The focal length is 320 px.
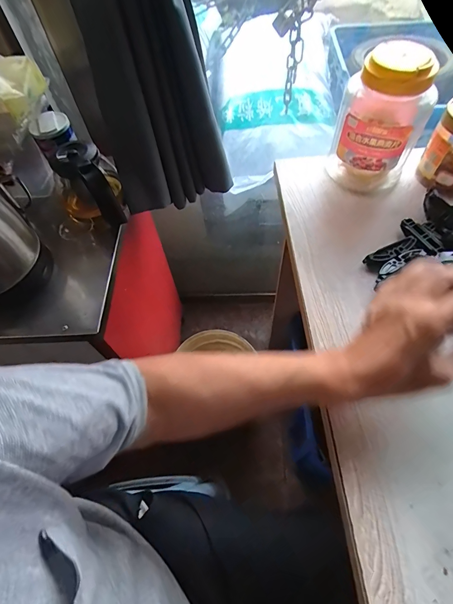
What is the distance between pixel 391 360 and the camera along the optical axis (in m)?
0.283

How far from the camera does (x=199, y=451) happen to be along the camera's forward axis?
780 millimetres

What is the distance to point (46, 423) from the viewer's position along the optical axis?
0.764 feet

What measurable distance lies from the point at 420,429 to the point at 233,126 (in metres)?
0.996

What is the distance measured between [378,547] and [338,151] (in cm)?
49.0

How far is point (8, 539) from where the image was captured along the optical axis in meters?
0.207

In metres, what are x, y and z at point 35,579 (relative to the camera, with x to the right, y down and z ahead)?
(-0.128, 0.186, 0.217)

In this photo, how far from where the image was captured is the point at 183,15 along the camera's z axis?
1.418 ft

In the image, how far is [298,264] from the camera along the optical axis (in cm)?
43.9

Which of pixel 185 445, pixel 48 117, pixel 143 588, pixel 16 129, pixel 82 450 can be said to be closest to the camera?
pixel 82 450

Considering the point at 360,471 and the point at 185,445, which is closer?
the point at 360,471

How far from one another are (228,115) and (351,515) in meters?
1.080

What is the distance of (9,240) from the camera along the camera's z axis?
17.44 inches

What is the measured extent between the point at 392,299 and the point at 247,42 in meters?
1.118

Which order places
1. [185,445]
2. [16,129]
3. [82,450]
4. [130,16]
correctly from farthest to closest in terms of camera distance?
[185,445] > [16,129] > [130,16] > [82,450]

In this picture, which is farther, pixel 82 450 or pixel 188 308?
pixel 188 308

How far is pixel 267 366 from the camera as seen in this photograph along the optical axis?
0.321 metres

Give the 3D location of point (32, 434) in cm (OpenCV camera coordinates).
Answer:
(-13.3, 9.1, 22.3)

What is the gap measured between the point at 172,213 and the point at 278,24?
0.541 meters

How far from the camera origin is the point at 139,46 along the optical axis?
462mm

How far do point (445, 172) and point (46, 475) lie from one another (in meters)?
0.609

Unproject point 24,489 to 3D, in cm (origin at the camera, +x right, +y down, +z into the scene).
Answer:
(-13.6, 12.7, 21.8)

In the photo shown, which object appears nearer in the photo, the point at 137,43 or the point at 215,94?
the point at 137,43
